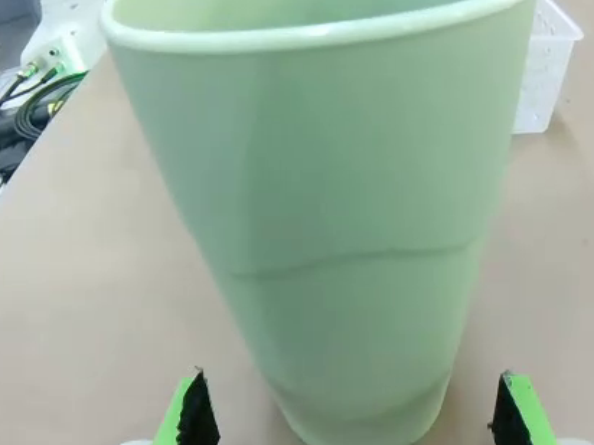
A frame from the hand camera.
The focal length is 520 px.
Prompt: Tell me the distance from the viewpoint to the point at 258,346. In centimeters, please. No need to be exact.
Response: 13 cm

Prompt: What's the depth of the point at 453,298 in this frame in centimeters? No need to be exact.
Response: 12 cm

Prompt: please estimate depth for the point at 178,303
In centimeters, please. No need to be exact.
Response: 25 cm

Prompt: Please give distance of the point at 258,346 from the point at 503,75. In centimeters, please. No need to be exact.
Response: 9 cm

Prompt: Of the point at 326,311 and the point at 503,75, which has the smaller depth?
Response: The point at 503,75

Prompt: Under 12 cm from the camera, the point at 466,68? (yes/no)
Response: Yes

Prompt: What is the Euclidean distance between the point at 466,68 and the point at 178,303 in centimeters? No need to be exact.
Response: 20 cm

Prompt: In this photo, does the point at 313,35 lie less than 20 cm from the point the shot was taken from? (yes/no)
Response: Yes

